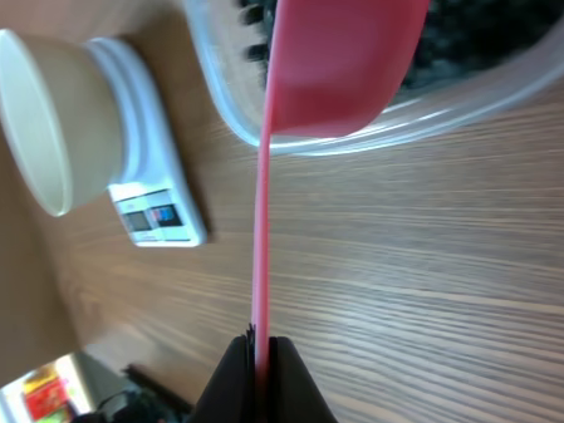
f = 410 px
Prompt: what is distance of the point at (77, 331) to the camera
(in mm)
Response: 1063 mm

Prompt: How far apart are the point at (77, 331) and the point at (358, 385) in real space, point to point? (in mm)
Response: 983 mm

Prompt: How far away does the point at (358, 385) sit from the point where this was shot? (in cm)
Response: 31.2 cm

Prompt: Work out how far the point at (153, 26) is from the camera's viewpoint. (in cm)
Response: 34.7 cm

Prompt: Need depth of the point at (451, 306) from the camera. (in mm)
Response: 232 mm

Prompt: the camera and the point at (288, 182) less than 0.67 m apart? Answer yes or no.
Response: yes

